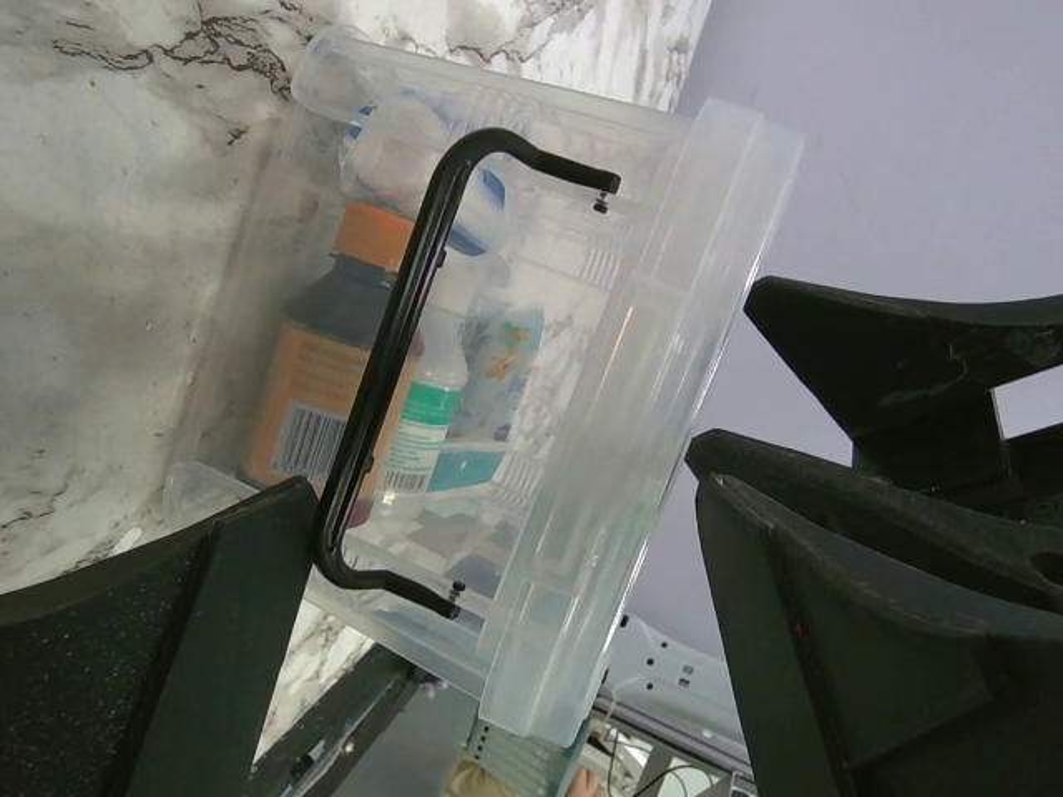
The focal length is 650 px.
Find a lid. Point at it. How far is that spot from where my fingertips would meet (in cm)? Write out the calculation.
Where the fingertips would meet: pixel (506, 488), depth ≈ 14.9 cm
Lid: pixel (374, 236), depth ≈ 19.6 cm
Ahead = object depth − fingertip depth = 19.6 − 14.9 = 4.7 cm
Right of the fingertips ≈ -4.2 cm
Down from the fingertips ≈ -7.0 cm
Straight-line distance = √(ahead² + right² + down²) = √(4.7² + (-4.2)² + (-7.0)²) = 9.4 cm
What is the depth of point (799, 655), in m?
0.09
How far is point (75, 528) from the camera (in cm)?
16.4
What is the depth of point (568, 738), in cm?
15.8
